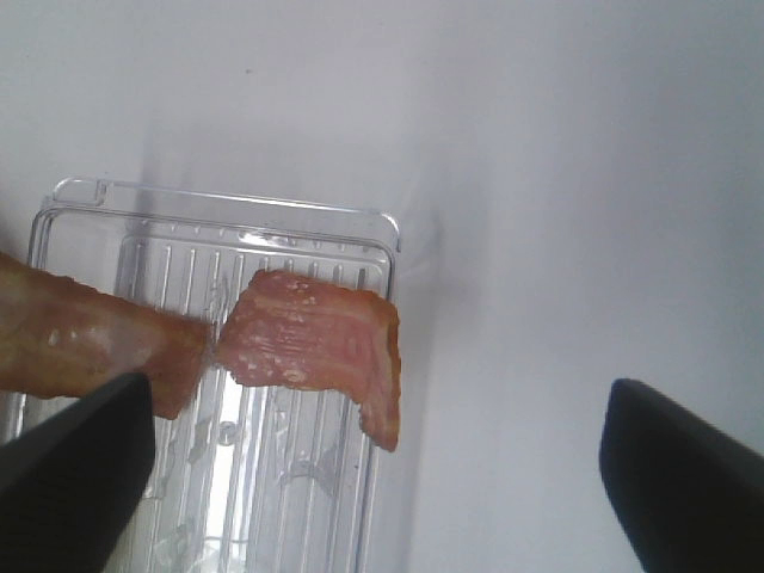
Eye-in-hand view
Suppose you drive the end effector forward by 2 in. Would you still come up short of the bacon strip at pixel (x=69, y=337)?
yes

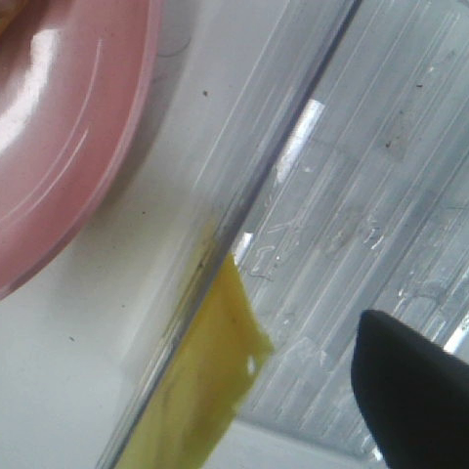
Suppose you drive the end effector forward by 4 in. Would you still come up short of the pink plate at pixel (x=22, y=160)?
no

